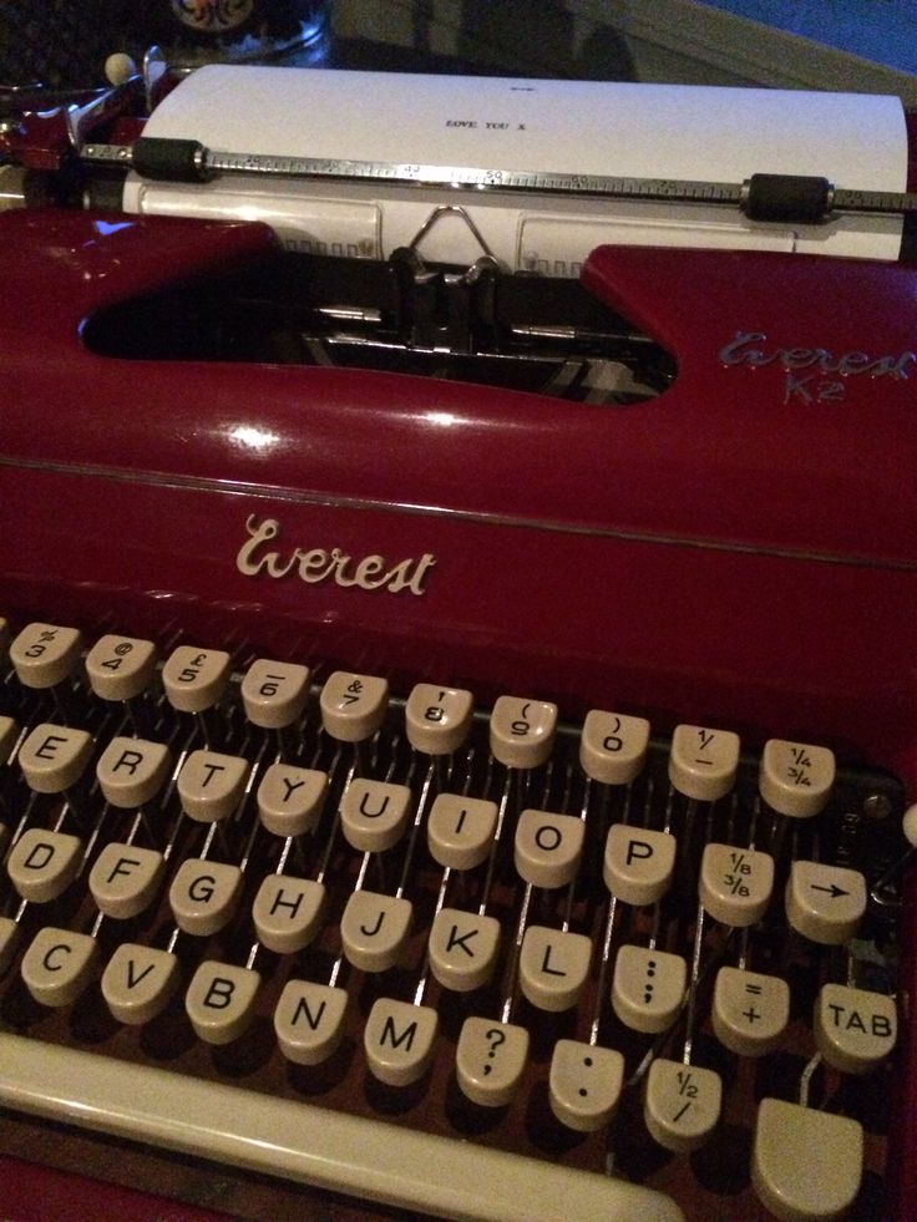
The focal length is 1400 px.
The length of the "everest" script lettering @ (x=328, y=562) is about 4cm.
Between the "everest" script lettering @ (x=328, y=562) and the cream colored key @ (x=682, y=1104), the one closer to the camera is the cream colored key.
